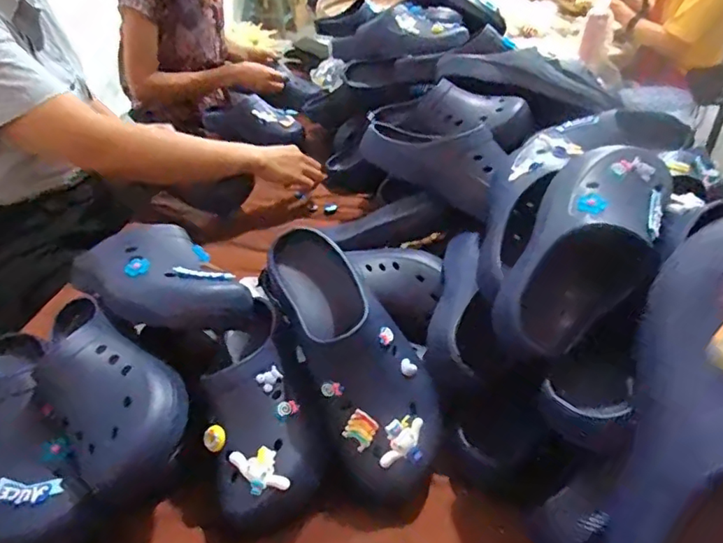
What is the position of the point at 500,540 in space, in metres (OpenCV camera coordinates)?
(0.137, 0.264, 0.533)

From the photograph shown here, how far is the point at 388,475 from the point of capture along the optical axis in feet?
1.73

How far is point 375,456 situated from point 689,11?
1858 millimetres

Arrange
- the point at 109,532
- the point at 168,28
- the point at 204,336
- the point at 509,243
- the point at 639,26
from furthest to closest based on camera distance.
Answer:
the point at 639,26
the point at 168,28
the point at 204,336
the point at 509,243
the point at 109,532

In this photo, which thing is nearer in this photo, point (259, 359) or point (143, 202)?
point (259, 359)

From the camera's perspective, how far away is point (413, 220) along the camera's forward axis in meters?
0.76

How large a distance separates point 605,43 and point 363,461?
1.55m

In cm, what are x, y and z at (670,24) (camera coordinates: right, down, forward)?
(100.3, -80.1, 175.7)

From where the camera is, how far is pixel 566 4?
7.592 ft

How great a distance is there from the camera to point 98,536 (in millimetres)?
497

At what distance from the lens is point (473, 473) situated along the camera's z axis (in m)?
0.59

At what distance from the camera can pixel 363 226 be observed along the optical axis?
0.82 m

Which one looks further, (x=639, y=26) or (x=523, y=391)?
(x=639, y=26)

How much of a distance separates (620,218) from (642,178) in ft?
0.26

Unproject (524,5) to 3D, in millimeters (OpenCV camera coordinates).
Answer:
(687, -1116, 2279)

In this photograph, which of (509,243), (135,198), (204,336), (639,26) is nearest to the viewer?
(509,243)

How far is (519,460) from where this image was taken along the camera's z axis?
0.57m

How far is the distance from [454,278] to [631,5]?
1920 mm

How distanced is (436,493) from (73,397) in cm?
36.6

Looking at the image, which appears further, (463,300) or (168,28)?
(168,28)

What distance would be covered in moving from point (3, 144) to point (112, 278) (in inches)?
16.16

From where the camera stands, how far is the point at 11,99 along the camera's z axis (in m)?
0.79

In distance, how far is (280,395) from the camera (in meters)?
0.55
